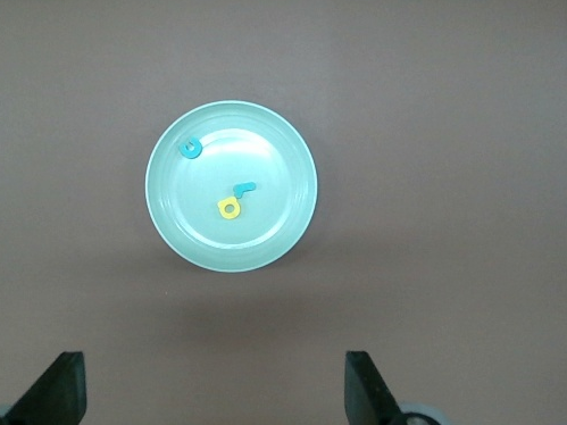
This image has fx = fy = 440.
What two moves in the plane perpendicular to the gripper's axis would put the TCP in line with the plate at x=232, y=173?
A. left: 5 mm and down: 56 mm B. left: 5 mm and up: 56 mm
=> B
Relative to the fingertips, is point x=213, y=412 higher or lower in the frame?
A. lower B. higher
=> A
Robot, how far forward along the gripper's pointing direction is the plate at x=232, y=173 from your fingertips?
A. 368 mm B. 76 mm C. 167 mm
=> A
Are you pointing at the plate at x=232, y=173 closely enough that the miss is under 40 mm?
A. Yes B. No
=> B
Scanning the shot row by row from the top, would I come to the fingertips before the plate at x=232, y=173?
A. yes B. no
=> B
